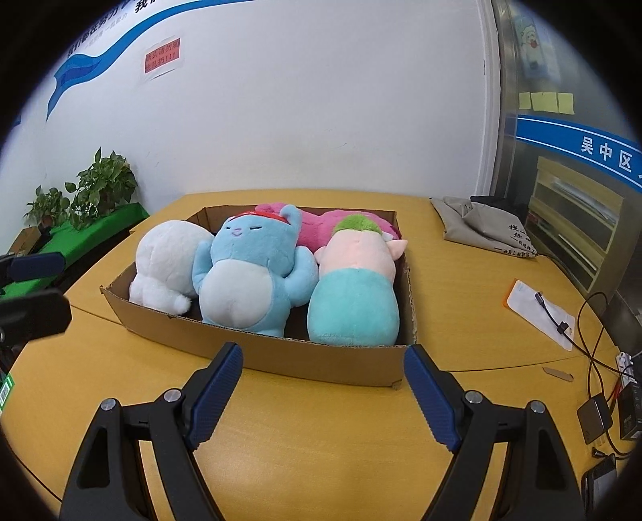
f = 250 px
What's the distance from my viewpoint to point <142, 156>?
Approx. 35.0 inches.
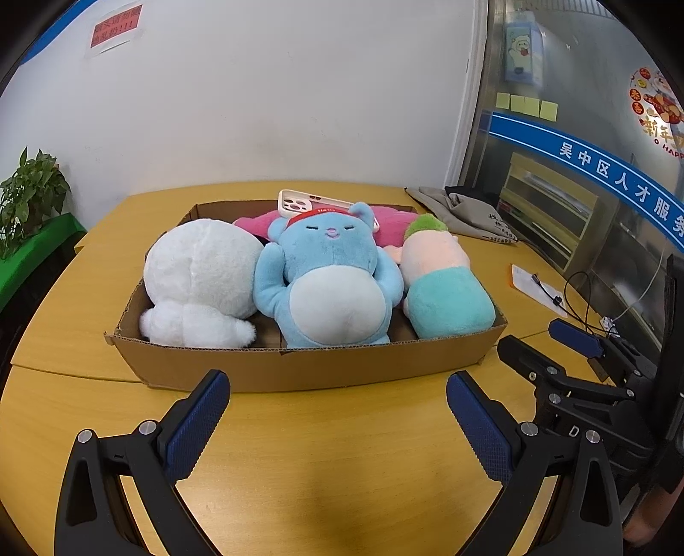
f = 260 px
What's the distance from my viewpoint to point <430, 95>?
Approx. 29.6 inches.
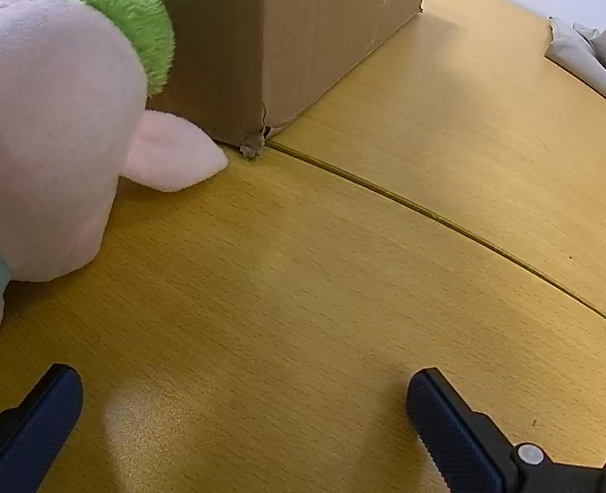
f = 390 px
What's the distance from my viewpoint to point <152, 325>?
Approx. 5.1 inches.
